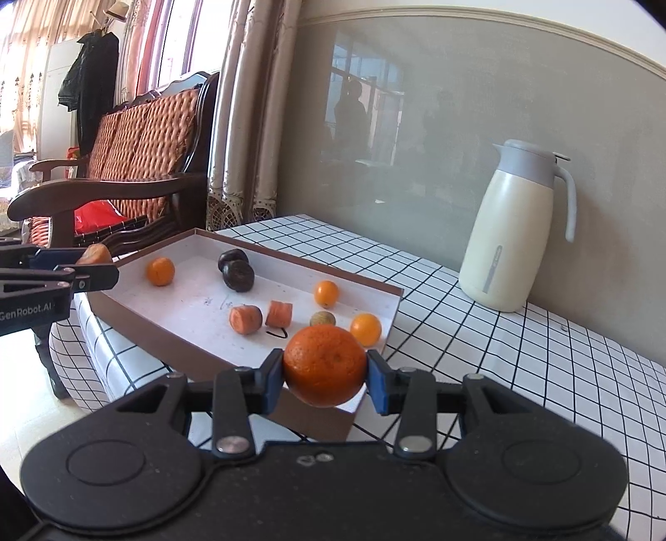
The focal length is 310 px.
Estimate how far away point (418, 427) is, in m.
0.063
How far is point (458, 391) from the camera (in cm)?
8.8
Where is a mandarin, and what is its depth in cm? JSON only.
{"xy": [324, 365], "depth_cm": 12.4}
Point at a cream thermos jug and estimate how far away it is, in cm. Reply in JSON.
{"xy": [512, 226], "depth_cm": 40.5}
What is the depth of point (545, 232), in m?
0.399
